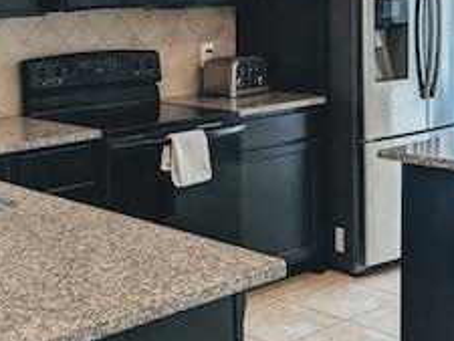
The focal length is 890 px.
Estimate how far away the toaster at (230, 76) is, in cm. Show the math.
Opposite edges: (200, 76), (267, 76)
Physical size ≈ 33.2 cm
Size in pixels = 267 - 200 = 67 px
Distance = focal length · physical size / size in pixels = 890 · 33.2 / 67 = 441.0 cm
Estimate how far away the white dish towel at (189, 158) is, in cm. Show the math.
Opposite edges: (186, 130), (186, 188)
Physical size ≈ 23.9 cm
Size in pixels = 188 - 130 = 58 px
Distance = focal length · physical size / size in pixels = 890 · 23.9 / 58 = 366.7 cm
